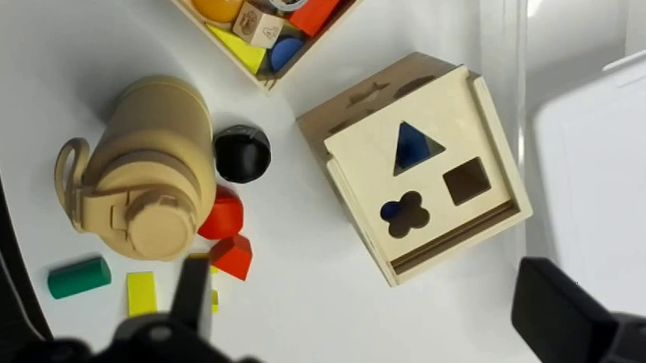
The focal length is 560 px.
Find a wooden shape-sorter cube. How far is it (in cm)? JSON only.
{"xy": [428, 173], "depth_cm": 48.7}
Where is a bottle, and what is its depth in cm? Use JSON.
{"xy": [170, 117], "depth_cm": 41.3}
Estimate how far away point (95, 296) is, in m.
0.619
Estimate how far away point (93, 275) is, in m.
0.584
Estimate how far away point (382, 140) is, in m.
0.468
